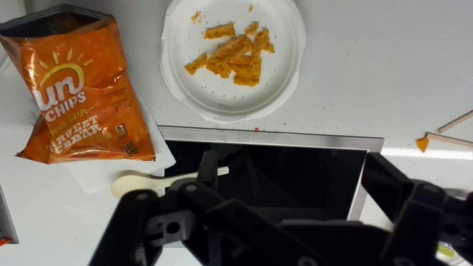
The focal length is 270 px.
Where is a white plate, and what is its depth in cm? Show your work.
Location: (279, 76)
Edge pixels: (160, 62), (300, 62)
Apparent span = 300 - 160 = 140 px
Physical span ~ 14.3 cm
Depth = focal length * physical span / apparent span = 270 * 14.3 / 140 = 27.6 cm
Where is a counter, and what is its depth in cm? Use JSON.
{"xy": [369, 66], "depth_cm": 30.1}
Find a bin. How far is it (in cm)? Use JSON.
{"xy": [273, 138], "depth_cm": 32.9}
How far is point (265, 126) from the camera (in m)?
0.324
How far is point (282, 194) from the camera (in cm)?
36.8
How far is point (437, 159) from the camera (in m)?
0.354
